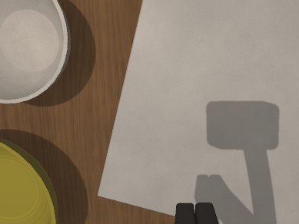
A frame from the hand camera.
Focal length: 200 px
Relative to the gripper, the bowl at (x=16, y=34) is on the left.
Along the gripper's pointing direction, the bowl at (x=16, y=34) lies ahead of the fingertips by 5.1 in.
